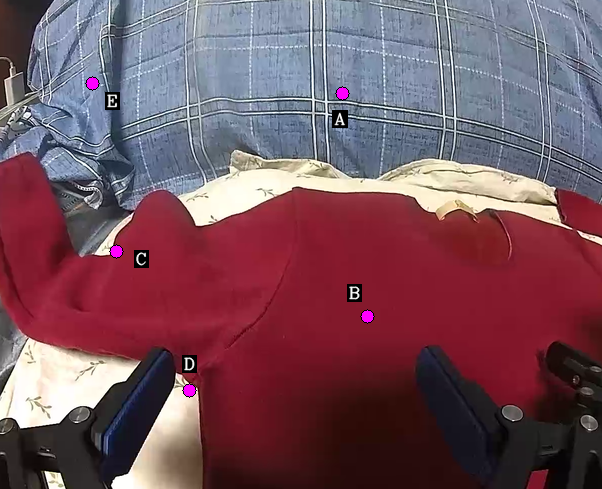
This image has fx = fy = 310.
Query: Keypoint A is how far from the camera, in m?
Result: 0.315 metres.
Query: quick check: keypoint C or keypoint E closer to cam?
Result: Looks like keypoint C.
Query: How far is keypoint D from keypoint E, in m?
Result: I'd say 0.389 metres.
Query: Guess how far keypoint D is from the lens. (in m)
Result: That's 0.147 metres.
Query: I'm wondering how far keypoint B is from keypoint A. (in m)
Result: Roughly 0.254 metres in a straight line.
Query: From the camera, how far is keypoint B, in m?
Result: Somewhere near 0.171 metres.
